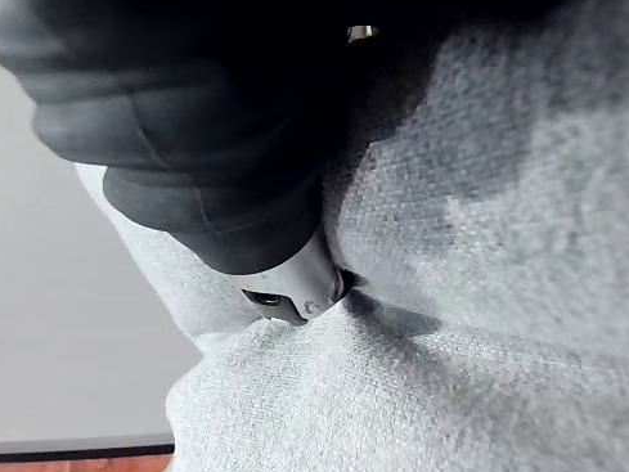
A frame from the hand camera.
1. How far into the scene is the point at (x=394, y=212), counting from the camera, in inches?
The point at (x=394, y=212) sits about 2.7 inches away.
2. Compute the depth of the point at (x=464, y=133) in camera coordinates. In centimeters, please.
Its depth is about 5.9 centimeters.
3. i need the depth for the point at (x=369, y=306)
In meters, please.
Around 0.096 meters.
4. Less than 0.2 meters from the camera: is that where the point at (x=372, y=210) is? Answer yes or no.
yes
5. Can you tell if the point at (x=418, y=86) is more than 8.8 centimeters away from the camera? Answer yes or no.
no
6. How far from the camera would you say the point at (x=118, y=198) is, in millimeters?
It's about 69 millimeters away.
